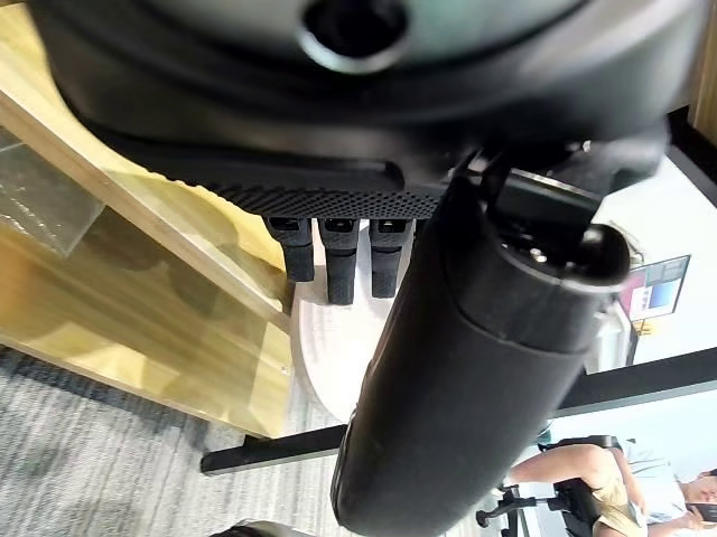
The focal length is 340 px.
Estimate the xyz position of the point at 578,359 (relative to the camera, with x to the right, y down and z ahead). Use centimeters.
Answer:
(3.6, 1.4, 6.0)

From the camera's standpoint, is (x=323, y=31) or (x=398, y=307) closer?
(x=323, y=31)

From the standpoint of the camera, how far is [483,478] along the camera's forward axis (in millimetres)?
77

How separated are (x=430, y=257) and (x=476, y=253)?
10 mm

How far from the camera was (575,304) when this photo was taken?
52 millimetres

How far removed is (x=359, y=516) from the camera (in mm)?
93

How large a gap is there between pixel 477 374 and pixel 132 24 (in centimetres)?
7.1

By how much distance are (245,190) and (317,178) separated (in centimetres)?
1.9

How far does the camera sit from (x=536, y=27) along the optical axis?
0.04 metres

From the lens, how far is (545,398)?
0.06 m

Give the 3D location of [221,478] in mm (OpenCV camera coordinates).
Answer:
(-271, 345, 593)

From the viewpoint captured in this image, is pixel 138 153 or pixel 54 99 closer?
pixel 138 153

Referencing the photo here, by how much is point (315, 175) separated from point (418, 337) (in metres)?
0.04

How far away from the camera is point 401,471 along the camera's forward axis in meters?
0.08

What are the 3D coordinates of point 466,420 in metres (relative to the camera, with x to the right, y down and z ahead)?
(0.018, 0.028, 0.068)

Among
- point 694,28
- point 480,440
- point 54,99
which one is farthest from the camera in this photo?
point 54,99

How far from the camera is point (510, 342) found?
0.06 m

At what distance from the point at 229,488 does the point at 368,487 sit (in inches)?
26.07

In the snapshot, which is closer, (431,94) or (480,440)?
(431,94)

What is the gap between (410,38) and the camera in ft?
0.14

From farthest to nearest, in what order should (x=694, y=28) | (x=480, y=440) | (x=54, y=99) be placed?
(x=54, y=99) → (x=480, y=440) → (x=694, y=28)

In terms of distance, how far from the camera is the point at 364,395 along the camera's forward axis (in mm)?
85

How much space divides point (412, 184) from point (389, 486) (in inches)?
2.78
